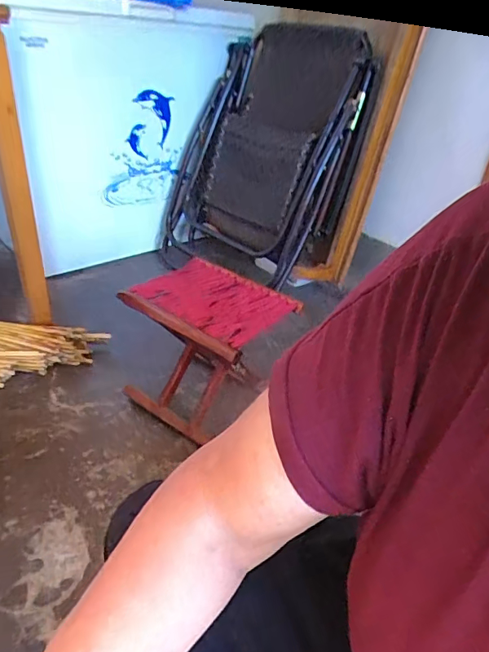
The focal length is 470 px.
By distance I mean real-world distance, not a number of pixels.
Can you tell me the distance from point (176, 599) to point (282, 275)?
1245mm

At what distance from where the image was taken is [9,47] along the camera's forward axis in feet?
2.846

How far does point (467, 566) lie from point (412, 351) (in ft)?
0.333

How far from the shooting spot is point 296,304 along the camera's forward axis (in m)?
1.005

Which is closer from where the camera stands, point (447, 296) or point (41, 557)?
point (447, 296)

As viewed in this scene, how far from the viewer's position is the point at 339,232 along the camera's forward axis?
151.1 centimetres

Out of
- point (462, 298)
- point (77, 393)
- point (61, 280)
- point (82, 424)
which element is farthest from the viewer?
point (61, 280)

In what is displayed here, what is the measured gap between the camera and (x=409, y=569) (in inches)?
9.43

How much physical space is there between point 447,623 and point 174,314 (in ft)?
2.426

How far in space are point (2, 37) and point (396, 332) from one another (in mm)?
958

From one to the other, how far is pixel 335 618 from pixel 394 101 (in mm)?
1373

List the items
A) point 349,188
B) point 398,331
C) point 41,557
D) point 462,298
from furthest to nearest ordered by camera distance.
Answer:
point 349,188 → point 41,557 → point 398,331 → point 462,298

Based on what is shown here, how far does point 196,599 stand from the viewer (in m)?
0.320

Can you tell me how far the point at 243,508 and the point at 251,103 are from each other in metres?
1.739

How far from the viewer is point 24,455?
3.267 feet

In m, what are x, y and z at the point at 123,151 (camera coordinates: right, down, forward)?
(-0.413, -0.593, 1.589)

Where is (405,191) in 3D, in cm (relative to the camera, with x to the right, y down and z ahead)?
(52.2, -43.5, 151.2)

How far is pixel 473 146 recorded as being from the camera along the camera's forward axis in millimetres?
1474

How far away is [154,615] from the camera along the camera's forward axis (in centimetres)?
30.1

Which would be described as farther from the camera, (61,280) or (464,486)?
(61,280)

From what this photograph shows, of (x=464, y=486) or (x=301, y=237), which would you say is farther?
(x=301, y=237)

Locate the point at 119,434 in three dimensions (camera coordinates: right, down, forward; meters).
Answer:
(-0.279, 0.243, 1.040)

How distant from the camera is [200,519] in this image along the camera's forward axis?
316 millimetres
